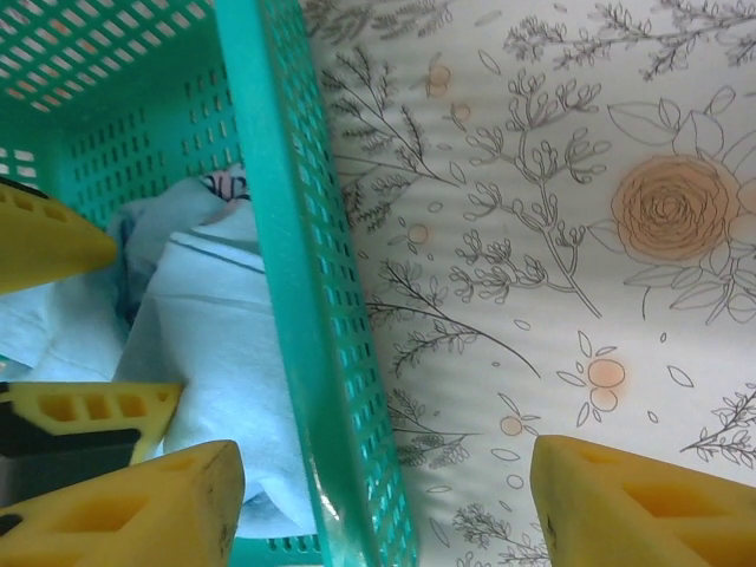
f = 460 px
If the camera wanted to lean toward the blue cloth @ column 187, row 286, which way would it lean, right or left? left
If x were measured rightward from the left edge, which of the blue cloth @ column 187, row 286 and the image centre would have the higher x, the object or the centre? the centre
